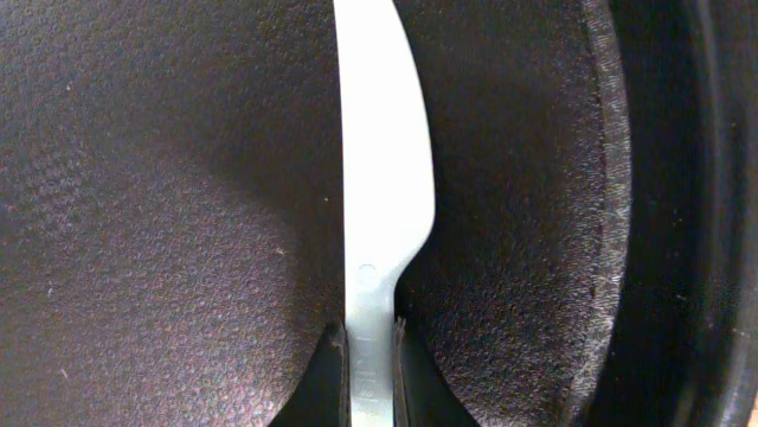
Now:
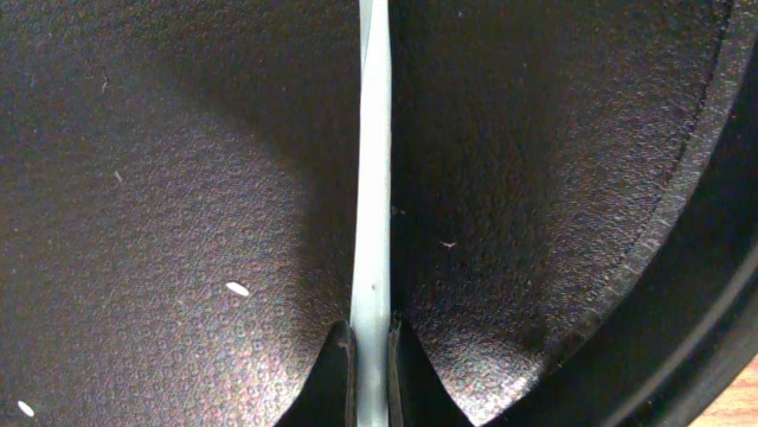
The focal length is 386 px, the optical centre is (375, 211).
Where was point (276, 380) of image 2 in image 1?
out of view
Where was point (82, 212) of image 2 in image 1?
out of view
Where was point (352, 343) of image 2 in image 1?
on the gripper
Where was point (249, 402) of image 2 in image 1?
out of view
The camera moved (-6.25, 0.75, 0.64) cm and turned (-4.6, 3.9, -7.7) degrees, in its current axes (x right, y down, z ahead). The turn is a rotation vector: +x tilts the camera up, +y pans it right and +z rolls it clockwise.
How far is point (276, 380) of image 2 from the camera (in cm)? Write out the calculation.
In image 1: out of view, so can't triangulate
Depth by eye ~ 11.2 cm
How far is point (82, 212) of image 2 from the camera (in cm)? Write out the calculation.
In image 1: out of view, so can't triangulate
Depth by eye ~ 11.9 cm
